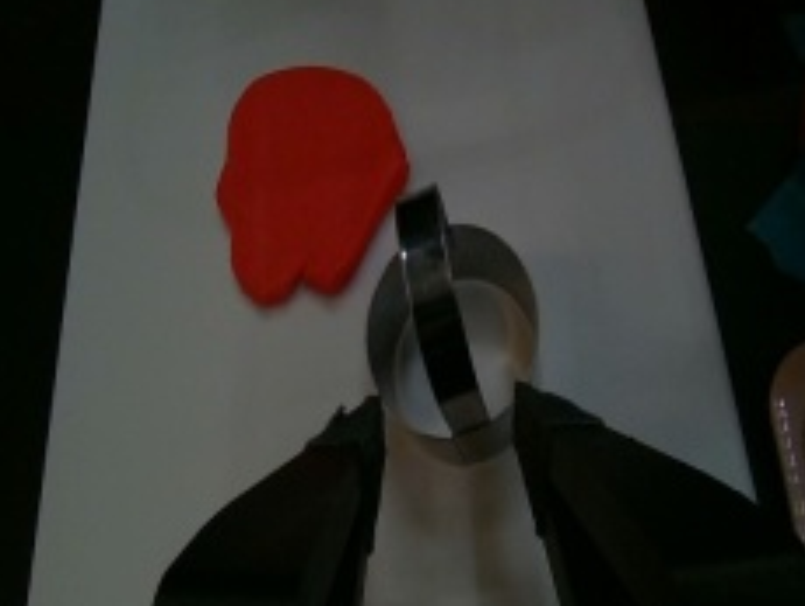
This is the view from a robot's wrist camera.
(1) If the robot picked up the white cutting board at (120, 520), which horizontal direction would it need to carry it to reach the red dough at (316, 183)? Answer in JSON.
Solution: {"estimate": "right"}
(2) Is the red dough at (316, 183) skinnier than 36 mm? Answer in JSON.
Solution: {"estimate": false}
(3) Image question: is the red dough at (316, 183) up or down from the white cutting board at (120, 520)? Answer in JSON.
Solution: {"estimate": "up"}
